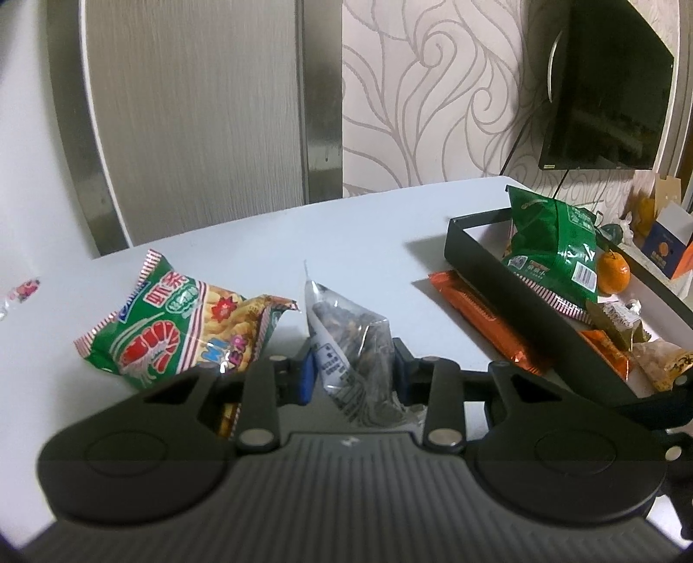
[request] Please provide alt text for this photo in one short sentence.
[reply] A black gripper reaches toward packaged items on a white tabletop, beside a box of snacks.
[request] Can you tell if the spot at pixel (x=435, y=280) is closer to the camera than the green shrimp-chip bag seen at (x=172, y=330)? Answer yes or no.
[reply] no
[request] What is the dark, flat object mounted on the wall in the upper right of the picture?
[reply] A flat-screen television or monitor
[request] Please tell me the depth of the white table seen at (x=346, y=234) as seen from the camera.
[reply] 13.2 inches
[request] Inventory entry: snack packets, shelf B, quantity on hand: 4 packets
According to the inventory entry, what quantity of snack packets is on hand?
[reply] 4 packets
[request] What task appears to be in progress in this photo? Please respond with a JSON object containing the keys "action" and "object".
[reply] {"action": "grasping", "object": "silver packet"}
